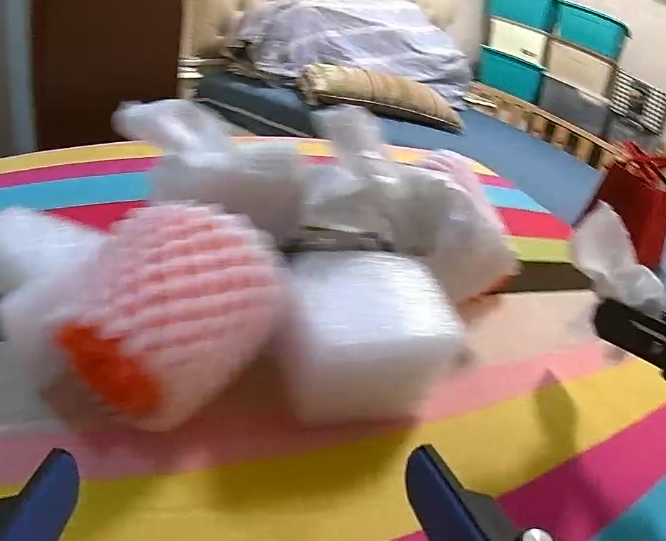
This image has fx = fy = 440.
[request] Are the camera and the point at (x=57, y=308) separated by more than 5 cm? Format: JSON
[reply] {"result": true}
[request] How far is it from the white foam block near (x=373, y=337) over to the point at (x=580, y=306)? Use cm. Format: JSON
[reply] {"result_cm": 24.8}
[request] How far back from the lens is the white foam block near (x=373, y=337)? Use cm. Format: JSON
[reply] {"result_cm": 14.7}
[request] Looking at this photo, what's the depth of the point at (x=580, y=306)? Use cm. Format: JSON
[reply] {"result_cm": 31.0}
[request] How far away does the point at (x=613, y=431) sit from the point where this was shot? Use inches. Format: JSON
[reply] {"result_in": 7.9}
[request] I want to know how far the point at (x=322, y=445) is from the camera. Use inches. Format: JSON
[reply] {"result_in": 6.2}
